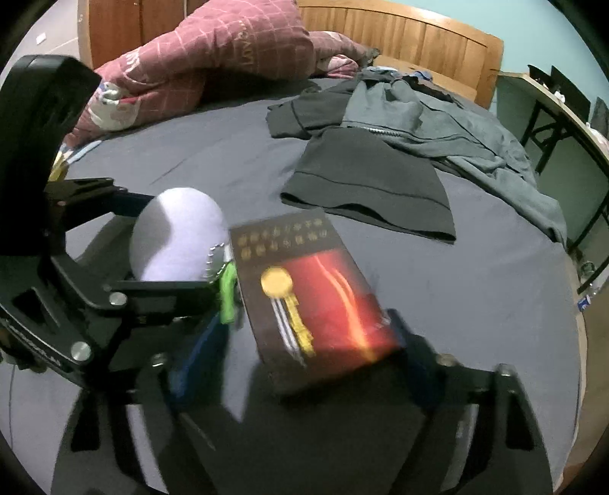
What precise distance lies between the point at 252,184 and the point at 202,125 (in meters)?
0.20

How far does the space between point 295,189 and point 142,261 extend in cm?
11.6

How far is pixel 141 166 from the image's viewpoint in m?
0.22

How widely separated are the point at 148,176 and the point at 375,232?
0.750 feet

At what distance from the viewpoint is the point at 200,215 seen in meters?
0.11

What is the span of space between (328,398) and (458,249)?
133 mm

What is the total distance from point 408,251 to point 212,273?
4.63 inches

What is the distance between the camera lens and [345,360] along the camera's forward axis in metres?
0.08

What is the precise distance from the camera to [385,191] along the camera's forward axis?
176mm

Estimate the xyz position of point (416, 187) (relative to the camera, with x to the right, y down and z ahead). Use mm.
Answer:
(97, -55, 178)

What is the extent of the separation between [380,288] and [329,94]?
0.27 m

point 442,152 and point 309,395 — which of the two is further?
point 442,152

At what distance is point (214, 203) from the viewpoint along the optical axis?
0.12 meters

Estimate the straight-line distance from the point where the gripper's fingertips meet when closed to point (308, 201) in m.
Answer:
0.08

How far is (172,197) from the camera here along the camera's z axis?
4.43 inches

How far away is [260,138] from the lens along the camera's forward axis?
0.25 metres

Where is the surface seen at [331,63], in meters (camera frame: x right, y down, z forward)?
(0.090, -0.563, 0.532)

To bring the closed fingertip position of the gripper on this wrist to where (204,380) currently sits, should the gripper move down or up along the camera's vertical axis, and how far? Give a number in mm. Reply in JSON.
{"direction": "down", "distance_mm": 23}

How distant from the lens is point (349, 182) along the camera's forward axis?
0.594 feet

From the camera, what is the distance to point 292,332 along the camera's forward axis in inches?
3.45

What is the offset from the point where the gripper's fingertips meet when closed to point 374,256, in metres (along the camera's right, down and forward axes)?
(0.043, -0.034, 0.008)

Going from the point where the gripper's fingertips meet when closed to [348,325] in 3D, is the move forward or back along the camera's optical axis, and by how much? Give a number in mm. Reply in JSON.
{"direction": "back", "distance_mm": 39}

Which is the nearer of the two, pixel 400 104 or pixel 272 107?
pixel 400 104

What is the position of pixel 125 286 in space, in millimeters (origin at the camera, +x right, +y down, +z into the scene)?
(-70, 14, 73)

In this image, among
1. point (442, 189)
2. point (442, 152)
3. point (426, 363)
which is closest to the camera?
point (426, 363)

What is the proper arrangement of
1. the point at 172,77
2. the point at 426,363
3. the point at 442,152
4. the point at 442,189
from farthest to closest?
the point at 172,77 → the point at 442,152 → the point at 442,189 → the point at 426,363

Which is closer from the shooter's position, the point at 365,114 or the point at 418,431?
the point at 418,431
